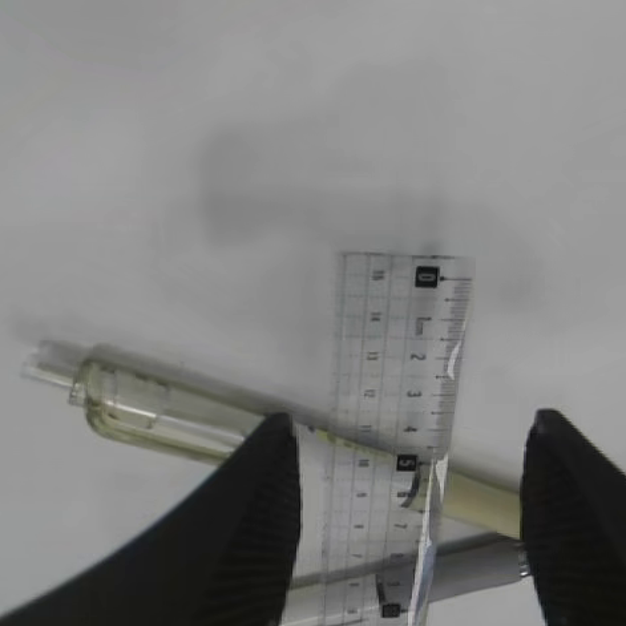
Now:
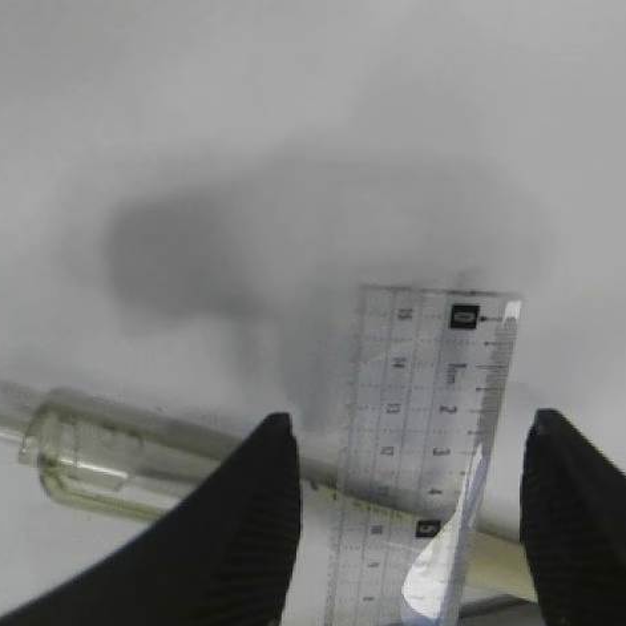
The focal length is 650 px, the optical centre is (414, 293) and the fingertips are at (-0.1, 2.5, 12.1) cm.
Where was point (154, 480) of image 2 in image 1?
[179, 420]
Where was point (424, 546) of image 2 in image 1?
[404, 479]
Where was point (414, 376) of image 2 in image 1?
[388, 328]
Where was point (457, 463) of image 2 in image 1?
[428, 404]
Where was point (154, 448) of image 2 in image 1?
[179, 394]
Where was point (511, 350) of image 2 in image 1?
[467, 305]
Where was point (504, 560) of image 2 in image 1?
[476, 497]
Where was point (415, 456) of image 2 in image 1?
[392, 398]
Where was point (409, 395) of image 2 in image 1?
[385, 344]
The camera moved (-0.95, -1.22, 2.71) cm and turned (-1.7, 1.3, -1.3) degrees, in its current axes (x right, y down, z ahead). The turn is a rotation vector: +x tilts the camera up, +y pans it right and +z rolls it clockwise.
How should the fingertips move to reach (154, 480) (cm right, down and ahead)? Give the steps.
In image 1: (179, 420)
Lens distortion: small
Corrected for the turn = (179, 420) rotated by (1.7, -1.3, 1.3) degrees = (161, 396)
Shift in y = 396 - 480 = -84 px
Pixels from centre = 396 - 293 = 103 px
Depth = (focal length × move down - pixels from centre × move ahead) / shift = (650 × (-1.22) - 103 × 2.71) / (-84) = (-793 - 279.13) / (-84) = -1072.13 / (-84) = 12.8 cm
Right of the camera = (x - centre x) × depth / focal length = (154 - 414) × 12.8 / 650 = -5.1 cm
Down from the camera = (y - centre y) × depth / focal length = (480 - 293) × 12.8 / 650 = 3.7 cm
From the fingertips = (right, down, depth) - fingertips = (-5.1, 3.7, 12.8) - (-0.1, 2.5, 12.1) = (-5.0, 1.2, 0.7) cm
Would the fingertips close on that exact spot? maybe
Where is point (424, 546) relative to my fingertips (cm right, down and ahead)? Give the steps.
In image 1: (404, 479)
Lens distortion: small
Corrected for the turn = (404, 479) rotated by (1.7, -1.3, 1.3) degrees = (385, 458)
Shift in y = 458 - 546 = -88 px
Pixels from centre = 458 - 293 = 165 px
Depth = (focal length × move down - pixels from centre × move ahead) / shift = (650 × (-1.22) - 165 × 2.71) / (-88) = (-793 - 447.15) / (-88) = -1240.15 / (-88) = 14.1 cm
Right of the camera = (x - centre x) × depth / focal length = (424 - 414) × 14.1 / 650 = 0.2 cm
Down from the camera = (y - centre y) × depth / focal length = (546 - 293) × 14.1 / 650 = 5.5 cm
From the fingertips = (right, down, depth) - fingertips = (0.2, 5.5, 14.1) - (-0.1, 2.5, 12.1) = (0.3, 3.0, 2.0) cm
Would the fingertips close on that exact spot? no
